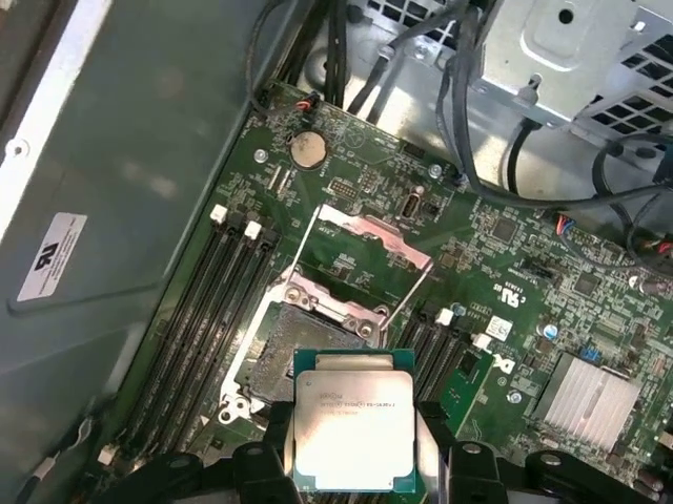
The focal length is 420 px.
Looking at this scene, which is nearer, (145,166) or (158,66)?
(158,66)

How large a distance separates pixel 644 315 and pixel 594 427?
0.239 feet

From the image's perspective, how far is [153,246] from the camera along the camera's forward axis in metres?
0.20

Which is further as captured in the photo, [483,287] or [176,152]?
[483,287]

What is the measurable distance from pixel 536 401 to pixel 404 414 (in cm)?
13.7

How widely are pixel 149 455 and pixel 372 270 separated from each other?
0.543 ft

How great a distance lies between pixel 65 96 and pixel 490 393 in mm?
245

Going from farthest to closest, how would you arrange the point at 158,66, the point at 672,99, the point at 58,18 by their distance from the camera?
the point at 672,99 > the point at 158,66 > the point at 58,18

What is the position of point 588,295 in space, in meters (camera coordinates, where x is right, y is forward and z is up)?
(0.150, 0.244, -0.023)

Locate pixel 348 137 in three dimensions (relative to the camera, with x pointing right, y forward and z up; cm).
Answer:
(0.8, 24.1, 6.9)

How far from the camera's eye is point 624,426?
0.806 feet

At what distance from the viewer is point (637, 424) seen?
0.25 metres

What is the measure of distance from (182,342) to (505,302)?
189 millimetres

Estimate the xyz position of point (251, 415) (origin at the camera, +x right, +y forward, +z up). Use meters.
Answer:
(-0.047, 0.239, -0.091)

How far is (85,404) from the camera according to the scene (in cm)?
22.1

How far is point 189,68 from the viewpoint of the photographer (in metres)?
0.16

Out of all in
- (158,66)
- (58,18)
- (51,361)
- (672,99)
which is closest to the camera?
(58,18)

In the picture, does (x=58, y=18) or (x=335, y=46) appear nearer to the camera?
(x=58, y=18)

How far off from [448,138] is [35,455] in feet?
0.78

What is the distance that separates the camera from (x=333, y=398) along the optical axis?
0.497ft

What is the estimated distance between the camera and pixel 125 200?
158 millimetres

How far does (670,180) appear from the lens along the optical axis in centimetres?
19.2

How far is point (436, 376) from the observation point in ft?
0.79
